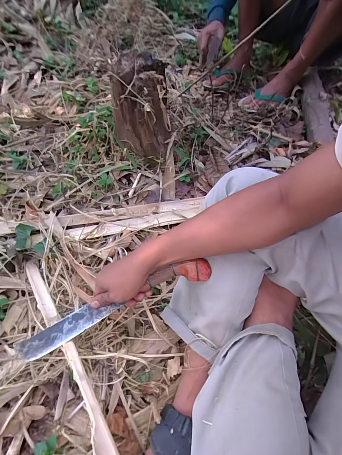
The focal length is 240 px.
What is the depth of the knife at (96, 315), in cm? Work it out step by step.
Edge pixels: (15, 352), (208, 263)
True size across the line of sight: about 35.3 cm
Size in the image = sqrt((208 - 15)^2 + (352 - 263)^2) = 213 px
Depth = focal length * true size / size in the image = 240 * 35.3 / 213 = 39.8 cm
